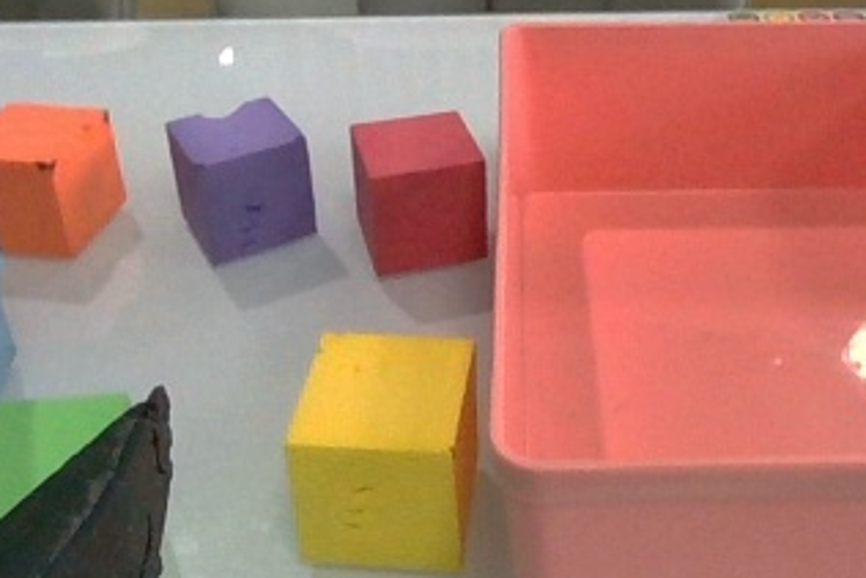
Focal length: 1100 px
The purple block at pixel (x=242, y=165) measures 7.2 cm across.
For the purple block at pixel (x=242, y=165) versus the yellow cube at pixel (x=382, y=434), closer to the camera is the yellow cube.
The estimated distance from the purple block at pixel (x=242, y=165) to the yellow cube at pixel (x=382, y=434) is 22.2 cm.
